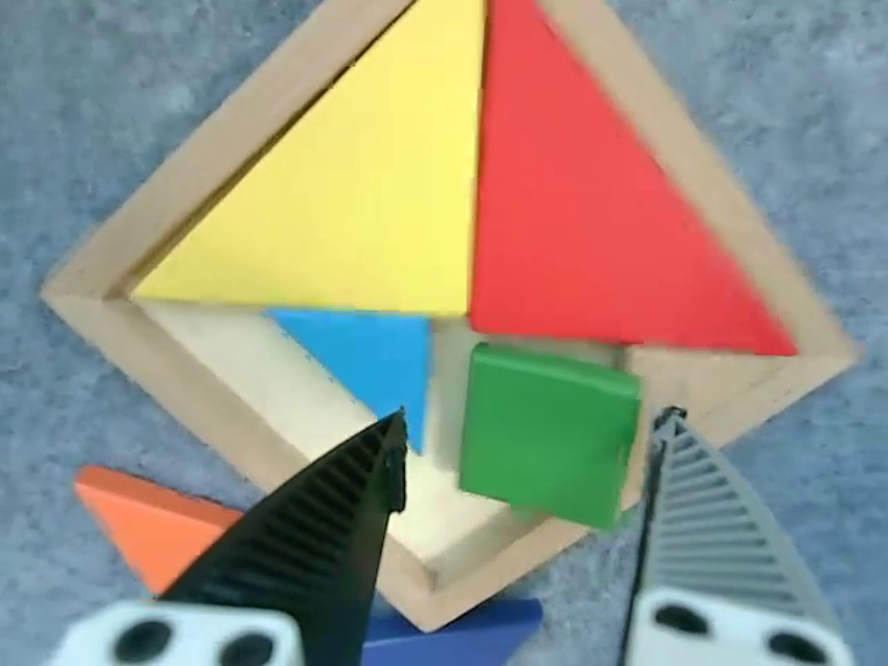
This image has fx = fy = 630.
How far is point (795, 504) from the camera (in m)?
0.154
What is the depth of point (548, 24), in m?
0.110
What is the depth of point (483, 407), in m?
0.132
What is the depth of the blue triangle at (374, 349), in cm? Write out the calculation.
Actual span ~ 2.0 cm
Opposite edges: (343, 384), (405, 316)
Span in the image = sqrt((405 - 343)**2 + (384 - 316)**2) = 92 px
Depth = focal length * actual span / span in the image = 630 * 2.0 / 92 = 13.7 cm
